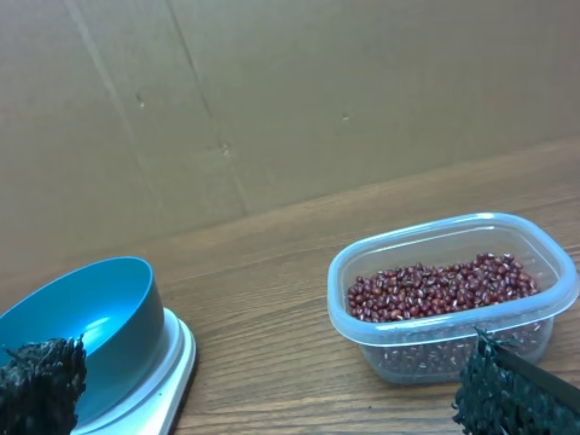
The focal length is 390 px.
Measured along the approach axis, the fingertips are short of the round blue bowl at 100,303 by 25.8 centimetres.
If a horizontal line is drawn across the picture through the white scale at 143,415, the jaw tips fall above it.
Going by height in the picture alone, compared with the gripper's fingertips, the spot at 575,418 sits lower.
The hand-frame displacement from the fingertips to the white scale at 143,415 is 10.9 centimetres left, 20.3 centimetres down and 14.5 centimetres forward.
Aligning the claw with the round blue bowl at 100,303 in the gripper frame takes 18.6 centimetres left and 18.0 centimetres down.
